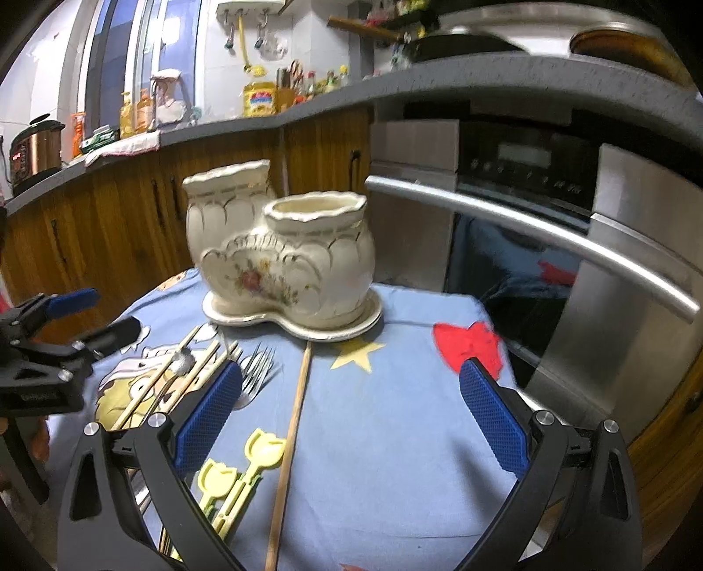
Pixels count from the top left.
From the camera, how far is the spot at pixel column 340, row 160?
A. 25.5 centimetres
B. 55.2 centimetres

B

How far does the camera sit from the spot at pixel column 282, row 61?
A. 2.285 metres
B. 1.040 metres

B

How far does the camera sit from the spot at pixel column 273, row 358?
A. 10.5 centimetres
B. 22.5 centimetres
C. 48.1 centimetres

B

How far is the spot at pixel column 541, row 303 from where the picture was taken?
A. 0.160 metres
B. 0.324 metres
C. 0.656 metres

B

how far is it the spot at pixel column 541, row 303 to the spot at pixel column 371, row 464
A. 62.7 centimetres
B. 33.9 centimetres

B

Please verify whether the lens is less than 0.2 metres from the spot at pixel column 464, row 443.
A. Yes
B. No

A

